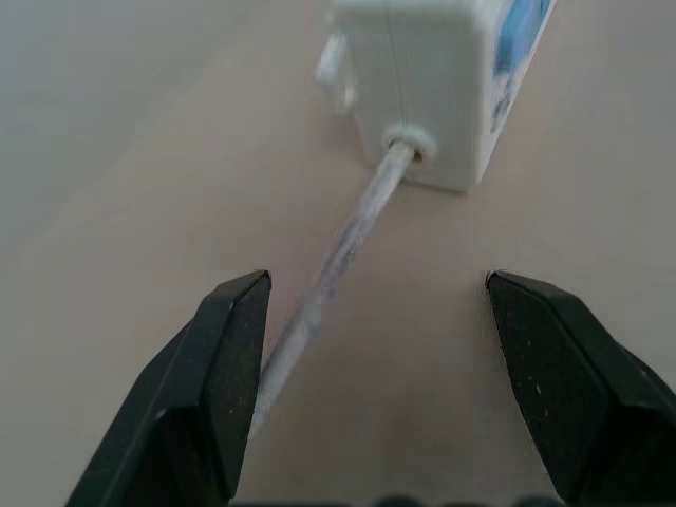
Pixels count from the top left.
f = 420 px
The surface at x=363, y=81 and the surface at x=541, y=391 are 8.1 cm apart.
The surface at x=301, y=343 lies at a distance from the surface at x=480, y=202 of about 7.0 cm.
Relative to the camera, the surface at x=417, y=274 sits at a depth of 11.6 cm.
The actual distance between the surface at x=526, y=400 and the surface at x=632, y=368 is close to 2.4 cm.
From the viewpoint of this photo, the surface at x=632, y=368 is 6.2 cm away.
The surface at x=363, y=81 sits 10.5 cm from the camera.
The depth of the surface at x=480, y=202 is 12.5 cm.
